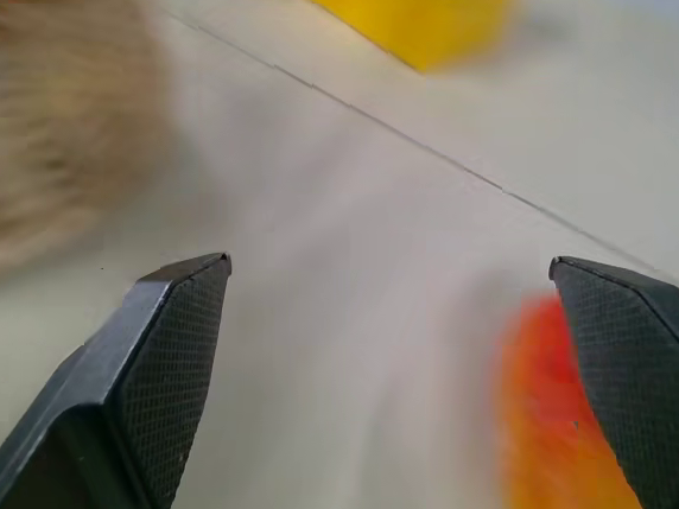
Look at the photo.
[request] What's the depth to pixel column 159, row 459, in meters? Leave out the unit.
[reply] 0.066
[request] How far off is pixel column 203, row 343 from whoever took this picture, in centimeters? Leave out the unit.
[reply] 8.4
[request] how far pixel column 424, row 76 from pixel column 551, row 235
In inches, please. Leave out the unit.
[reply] 5.8
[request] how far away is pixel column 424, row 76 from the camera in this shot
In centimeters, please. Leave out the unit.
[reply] 33.2
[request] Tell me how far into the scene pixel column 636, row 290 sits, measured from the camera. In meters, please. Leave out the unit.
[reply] 0.074
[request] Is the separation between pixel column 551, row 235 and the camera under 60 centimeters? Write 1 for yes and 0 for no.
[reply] 1
